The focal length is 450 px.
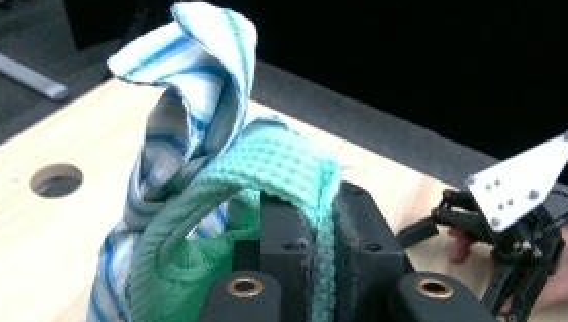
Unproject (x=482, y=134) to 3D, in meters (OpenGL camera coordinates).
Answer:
(0.523, 0.069, -1.189)

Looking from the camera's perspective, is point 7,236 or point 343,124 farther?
point 343,124

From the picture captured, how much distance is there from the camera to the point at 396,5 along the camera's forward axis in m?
1.154

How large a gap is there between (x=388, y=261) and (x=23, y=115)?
1708mm

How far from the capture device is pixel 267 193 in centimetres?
10.4

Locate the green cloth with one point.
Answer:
(275, 161)

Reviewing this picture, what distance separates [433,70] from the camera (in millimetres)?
1177

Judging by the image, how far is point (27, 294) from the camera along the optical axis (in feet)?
1.142

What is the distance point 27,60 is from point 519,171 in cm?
190.1

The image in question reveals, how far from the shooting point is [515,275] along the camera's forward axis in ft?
1.176

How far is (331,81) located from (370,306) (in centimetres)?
131.8

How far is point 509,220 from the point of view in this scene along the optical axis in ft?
1.075

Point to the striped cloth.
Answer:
[181,105]

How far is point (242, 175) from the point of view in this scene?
0.104 meters

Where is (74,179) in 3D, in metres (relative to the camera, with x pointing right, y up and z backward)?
(-0.216, -0.019, -0.454)

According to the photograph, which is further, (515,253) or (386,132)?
(386,132)

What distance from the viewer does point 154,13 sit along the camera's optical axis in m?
1.614

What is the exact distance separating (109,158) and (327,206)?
1.403 ft

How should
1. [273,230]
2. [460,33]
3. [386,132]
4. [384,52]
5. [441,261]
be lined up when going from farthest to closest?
[386,132], [384,52], [460,33], [441,261], [273,230]
